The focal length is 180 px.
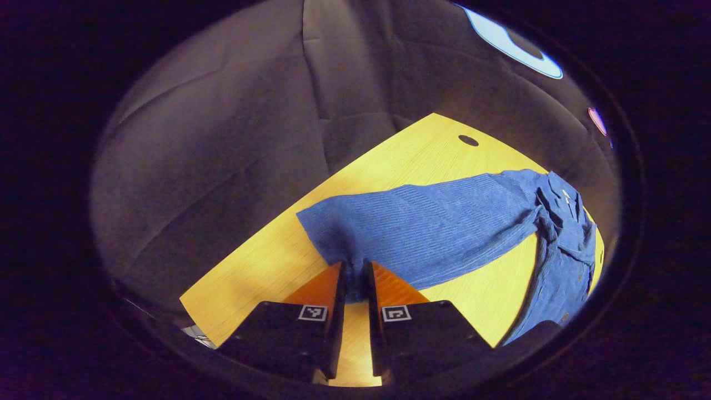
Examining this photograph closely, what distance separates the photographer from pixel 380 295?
0.279 feet

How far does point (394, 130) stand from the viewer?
0.547 metres

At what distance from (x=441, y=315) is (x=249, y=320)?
0.087m

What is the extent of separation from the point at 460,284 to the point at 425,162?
218 millimetres

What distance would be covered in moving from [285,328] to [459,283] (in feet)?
0.518

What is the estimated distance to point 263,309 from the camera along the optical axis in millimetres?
62

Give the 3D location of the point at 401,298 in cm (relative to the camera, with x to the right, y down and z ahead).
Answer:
(2.5, 5.7, 8.1)

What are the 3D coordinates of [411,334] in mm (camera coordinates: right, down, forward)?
(23, 58, 50)

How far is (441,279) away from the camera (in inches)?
5.33

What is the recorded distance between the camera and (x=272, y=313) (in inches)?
2.41

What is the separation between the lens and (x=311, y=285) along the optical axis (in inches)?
3.81

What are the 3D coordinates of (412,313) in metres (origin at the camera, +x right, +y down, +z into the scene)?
(0.026, 0.055, 0.063)

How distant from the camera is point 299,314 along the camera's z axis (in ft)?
0.214

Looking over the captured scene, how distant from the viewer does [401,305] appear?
74 millimetres

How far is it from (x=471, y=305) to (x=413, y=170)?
0.225m

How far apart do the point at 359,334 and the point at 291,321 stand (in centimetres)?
8.8

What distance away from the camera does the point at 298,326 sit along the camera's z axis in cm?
5.7
